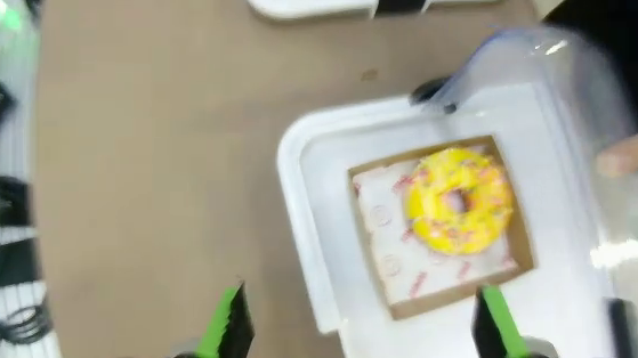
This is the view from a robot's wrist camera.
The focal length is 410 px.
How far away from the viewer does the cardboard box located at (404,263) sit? around 356 millimetres
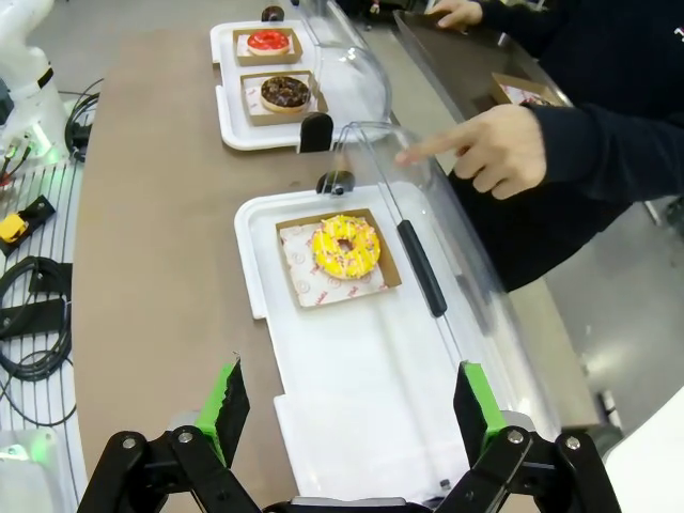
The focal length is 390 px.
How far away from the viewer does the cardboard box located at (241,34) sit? around 764 millimetres
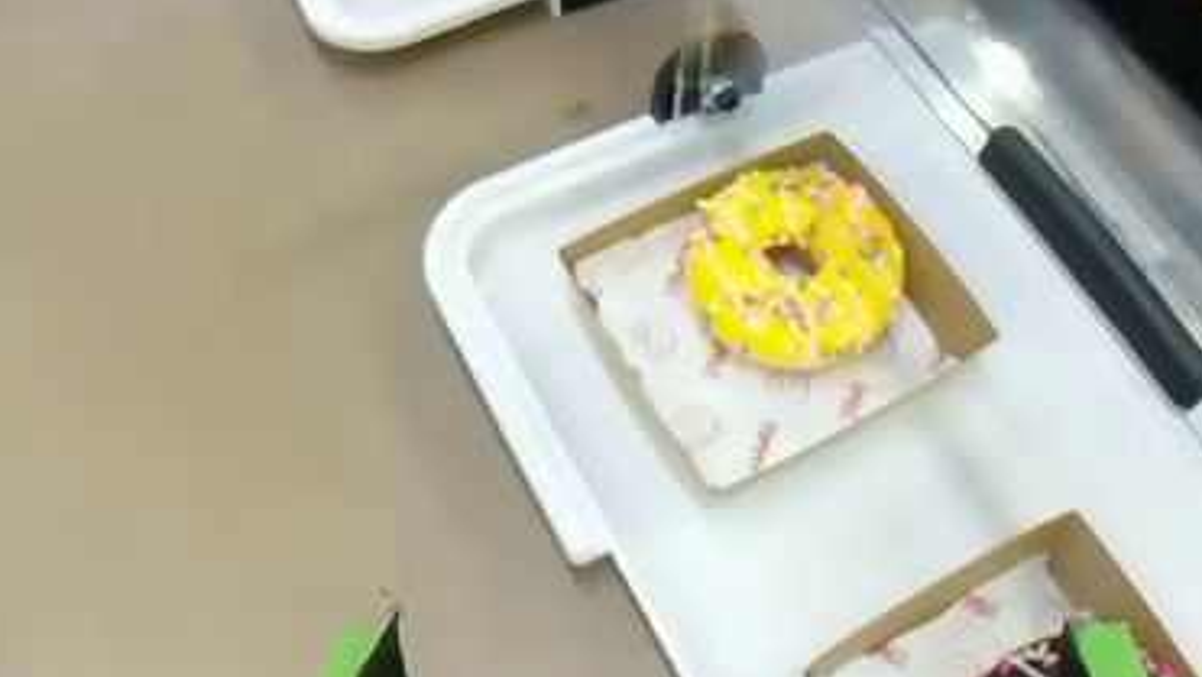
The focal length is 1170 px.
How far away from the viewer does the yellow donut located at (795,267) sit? around 510 millimetres
